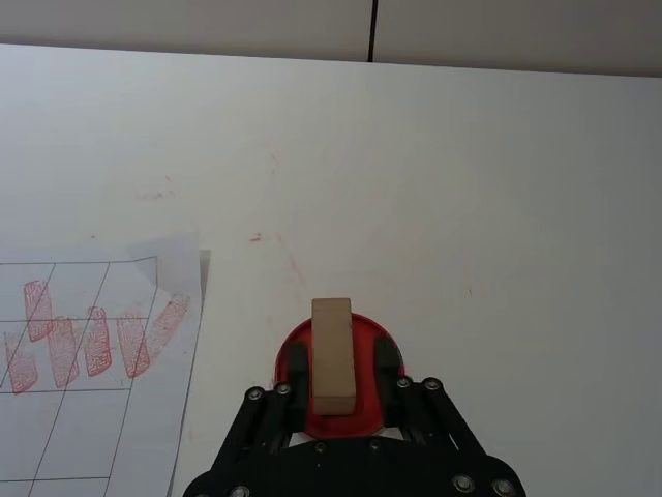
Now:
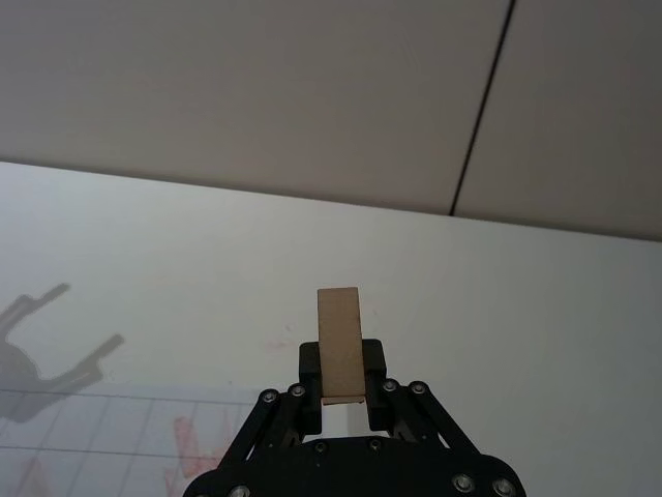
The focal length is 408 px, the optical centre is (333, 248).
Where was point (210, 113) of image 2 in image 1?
out of view
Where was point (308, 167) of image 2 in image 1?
[197, 16]
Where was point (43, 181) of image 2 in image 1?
out of view
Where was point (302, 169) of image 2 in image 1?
[190, 20]
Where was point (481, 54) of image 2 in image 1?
out of view
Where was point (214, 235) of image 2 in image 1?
[84, 97]
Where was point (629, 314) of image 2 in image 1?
[562, 140]
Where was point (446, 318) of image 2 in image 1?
[357, 158]
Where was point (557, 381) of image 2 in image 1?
[480, 208]
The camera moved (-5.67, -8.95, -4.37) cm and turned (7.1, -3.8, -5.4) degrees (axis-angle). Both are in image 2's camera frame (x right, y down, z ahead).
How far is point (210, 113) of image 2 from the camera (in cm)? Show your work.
Same point in image 1: out of view, so can't triangulate
Estimated depth: about 43.6 cm
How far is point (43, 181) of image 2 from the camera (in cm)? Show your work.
Same point in image 1: out of view, so can't triangulate
Estimated depth: about 45.7 cm
